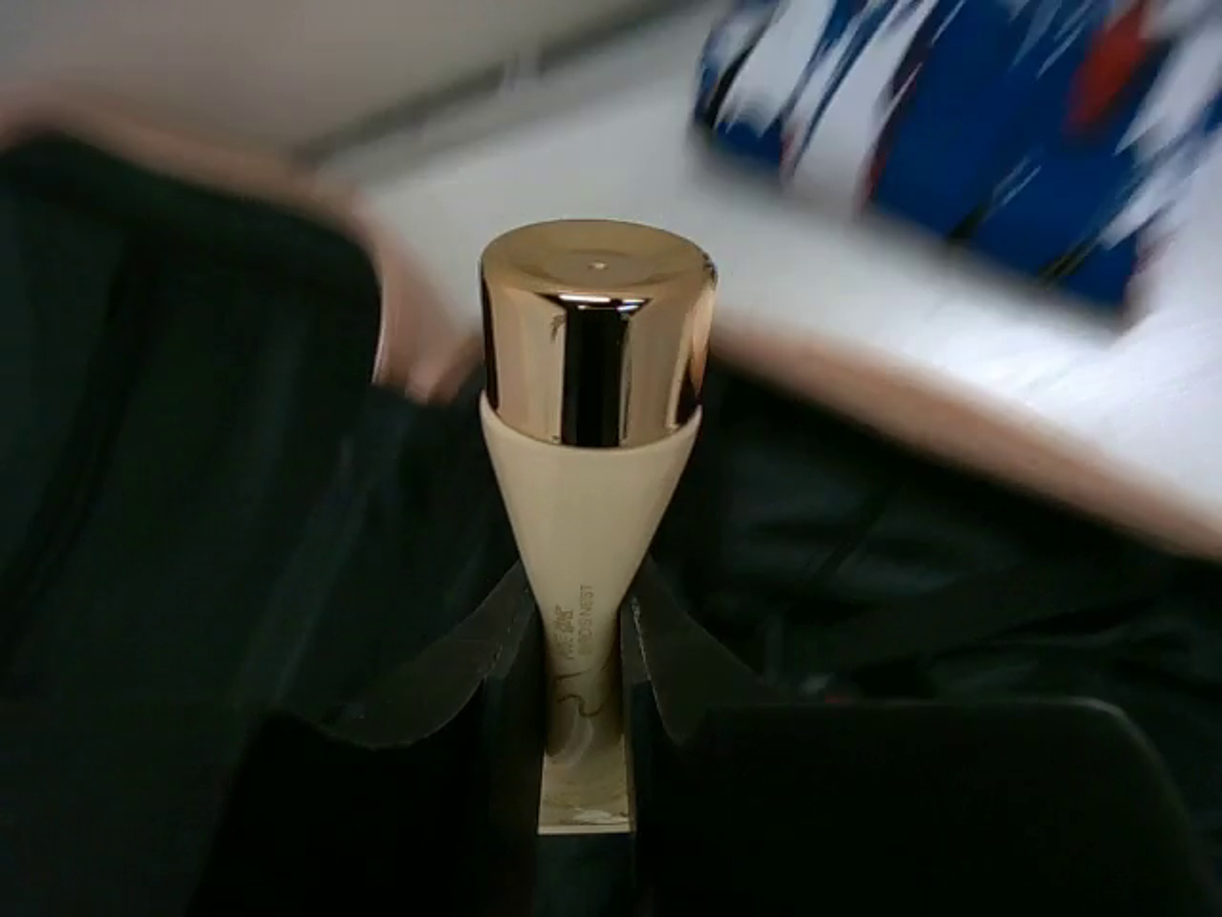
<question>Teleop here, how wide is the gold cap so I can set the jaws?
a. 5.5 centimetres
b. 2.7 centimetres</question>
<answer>b</answer>
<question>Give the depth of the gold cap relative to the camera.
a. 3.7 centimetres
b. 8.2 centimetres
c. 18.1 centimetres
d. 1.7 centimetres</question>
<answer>b</answer>
